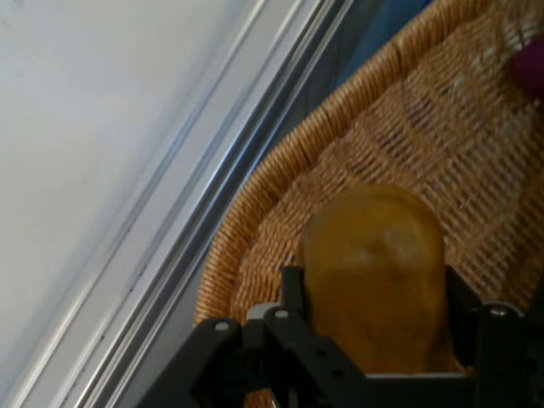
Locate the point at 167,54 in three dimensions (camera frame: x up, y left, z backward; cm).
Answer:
(11.3, 8.0, -39.3)

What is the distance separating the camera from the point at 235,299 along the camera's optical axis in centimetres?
26.4

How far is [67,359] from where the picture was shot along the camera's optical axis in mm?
376

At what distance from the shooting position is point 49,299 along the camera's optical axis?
39.7cm

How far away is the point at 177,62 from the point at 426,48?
7.92 inches

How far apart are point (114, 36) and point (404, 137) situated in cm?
24.5

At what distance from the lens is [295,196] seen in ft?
0.896

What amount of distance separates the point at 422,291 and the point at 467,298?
0.043 feet

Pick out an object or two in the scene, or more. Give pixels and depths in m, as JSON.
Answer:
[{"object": "yellow-brown potato", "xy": [375, 271], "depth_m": 0.157}]

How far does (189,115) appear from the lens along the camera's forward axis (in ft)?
1.277

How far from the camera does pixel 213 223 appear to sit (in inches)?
15.31

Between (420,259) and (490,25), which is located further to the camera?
(490,25)

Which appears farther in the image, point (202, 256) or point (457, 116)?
point (202, 256)

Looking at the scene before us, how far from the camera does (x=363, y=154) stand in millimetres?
278

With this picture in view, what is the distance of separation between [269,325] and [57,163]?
1.055ft

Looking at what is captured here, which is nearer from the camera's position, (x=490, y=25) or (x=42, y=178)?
(x=490, y=25)

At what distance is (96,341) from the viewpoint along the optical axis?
14.62 inches

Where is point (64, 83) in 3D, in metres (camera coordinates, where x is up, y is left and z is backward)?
(0.092, 0.160, -0.399)
